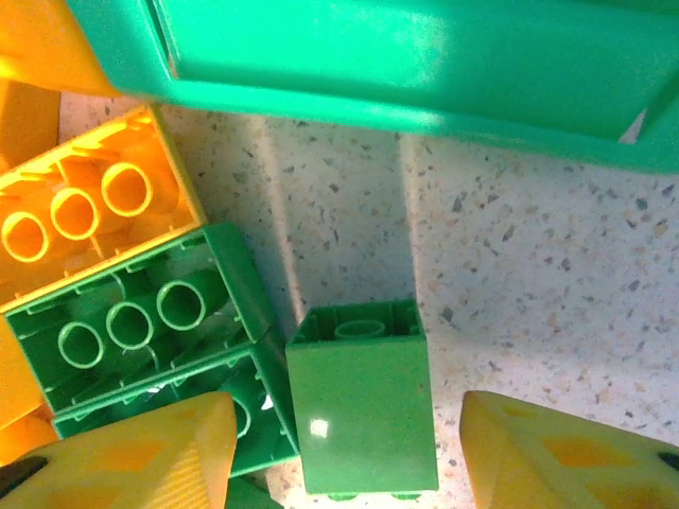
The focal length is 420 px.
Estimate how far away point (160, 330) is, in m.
0.11
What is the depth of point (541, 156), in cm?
11.1
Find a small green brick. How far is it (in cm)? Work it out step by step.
Pixel: (362, 409)
Endpoints: (294, 407), (431, 394)
Apparent size = sqrt((431 - 294)^2 + (407 - 394)^2) = 138 px
Actual size: about 3.1 cm
Distance from the camera = focal length * actual size / apparent size = 420 * 3.1 / 138 = 9.4 cm
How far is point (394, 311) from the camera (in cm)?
11.4
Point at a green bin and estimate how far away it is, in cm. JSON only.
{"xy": [424, 64], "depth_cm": 7.4}
